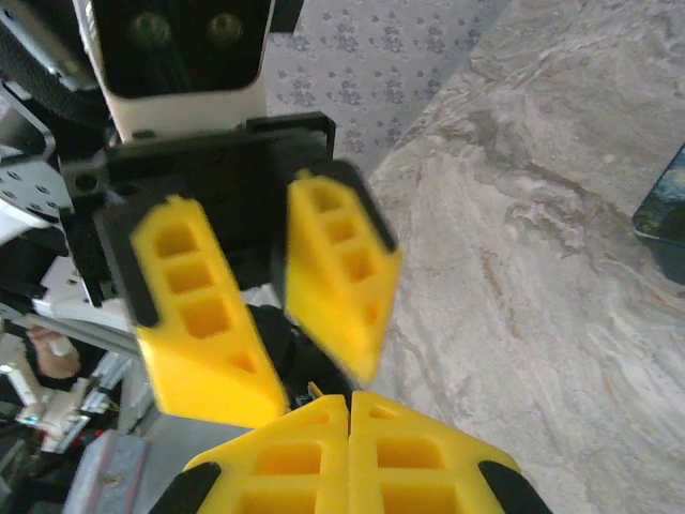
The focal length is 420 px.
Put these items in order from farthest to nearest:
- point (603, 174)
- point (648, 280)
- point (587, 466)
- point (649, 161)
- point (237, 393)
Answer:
point (603, 174) → point (649, 161) → point (648, 280) → point (587, 466) → point (237, 393)

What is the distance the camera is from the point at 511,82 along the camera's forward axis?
0.59m

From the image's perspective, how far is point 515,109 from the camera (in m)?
0.55

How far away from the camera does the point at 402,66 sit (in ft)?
2.47

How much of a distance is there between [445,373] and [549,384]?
0.10 meters

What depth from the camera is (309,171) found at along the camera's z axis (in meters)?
0.14

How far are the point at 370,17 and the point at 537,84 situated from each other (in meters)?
0.31

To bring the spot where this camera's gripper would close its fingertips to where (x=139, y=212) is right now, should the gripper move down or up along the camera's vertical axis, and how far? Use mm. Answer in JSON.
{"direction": "up", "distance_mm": 48}

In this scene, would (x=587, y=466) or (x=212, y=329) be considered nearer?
(x=212, y=329)

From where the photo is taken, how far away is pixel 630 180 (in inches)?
15.43

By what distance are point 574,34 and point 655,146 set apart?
0.24 meters

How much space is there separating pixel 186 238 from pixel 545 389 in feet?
1.12

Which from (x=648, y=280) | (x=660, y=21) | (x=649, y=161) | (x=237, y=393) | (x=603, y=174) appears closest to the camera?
(x=237, y=393)

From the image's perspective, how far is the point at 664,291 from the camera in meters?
0.33

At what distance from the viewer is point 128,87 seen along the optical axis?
0.11 m

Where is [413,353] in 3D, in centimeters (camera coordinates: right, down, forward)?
(7.9, 10.9, 47.4)

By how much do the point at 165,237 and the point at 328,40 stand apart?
67.3 cm

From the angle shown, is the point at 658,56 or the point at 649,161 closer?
the point at 649,161

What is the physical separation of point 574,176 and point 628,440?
263 millimetres

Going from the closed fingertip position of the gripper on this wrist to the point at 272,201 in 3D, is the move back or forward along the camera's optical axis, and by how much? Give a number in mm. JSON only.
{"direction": "forward", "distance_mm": 54}

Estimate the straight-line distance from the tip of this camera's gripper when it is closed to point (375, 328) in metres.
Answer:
0.03

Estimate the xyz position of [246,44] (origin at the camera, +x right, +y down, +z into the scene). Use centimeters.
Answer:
(-2.6, -5.6, 11.0)

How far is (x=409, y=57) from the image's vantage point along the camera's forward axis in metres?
0.75

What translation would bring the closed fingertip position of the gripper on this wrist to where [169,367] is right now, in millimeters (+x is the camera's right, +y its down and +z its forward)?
(-42, -9, 5)

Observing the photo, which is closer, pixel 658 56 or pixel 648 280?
pixel 648 280

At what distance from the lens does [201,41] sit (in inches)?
4.10

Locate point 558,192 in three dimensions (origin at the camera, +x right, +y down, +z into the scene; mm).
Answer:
(229, -70, 443)
